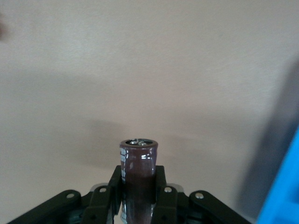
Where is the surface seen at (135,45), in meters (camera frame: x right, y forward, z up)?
(-0.018, 0.211, 0.080)

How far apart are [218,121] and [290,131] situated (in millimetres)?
87

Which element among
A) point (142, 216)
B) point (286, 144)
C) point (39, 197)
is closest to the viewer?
point (142, 216)

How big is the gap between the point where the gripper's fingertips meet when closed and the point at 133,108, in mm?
92

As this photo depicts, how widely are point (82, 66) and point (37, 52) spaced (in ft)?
0.193

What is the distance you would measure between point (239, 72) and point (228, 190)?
0.150 m

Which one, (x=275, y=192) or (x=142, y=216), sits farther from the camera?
(x=275, y=192)

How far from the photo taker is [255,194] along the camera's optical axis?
0.234 m

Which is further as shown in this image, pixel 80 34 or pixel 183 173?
pixel 183 173

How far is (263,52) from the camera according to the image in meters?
0.204

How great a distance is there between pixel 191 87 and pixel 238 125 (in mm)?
75

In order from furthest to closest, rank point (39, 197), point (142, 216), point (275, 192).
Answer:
point (39, 197), point (275, 192), point (142, 216)

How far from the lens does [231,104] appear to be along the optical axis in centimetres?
21.6

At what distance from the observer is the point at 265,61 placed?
205 millimetres

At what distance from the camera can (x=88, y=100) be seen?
0.226 metres

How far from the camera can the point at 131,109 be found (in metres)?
0.224

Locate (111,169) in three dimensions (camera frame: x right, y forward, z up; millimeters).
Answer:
(-52, 239, -74)

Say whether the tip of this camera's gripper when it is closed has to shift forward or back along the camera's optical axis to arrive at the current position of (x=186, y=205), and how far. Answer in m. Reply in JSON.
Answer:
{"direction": "back", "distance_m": 0.055}

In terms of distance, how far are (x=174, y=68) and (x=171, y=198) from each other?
148mm

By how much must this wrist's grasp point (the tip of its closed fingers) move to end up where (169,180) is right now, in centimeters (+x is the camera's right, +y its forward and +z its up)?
(3.4, 7.3, -2.5)

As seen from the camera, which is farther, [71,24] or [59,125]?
[59,125]

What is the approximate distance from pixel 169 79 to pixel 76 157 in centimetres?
15.9

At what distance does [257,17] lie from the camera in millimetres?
198

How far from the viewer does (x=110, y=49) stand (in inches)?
8.42

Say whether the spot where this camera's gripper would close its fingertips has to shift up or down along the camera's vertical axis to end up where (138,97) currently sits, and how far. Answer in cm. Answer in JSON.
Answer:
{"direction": "up", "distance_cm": 8.3}

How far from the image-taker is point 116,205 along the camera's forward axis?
0.126m

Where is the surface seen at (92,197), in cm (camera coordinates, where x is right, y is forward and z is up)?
(-3.6, 10.9, -5.1)
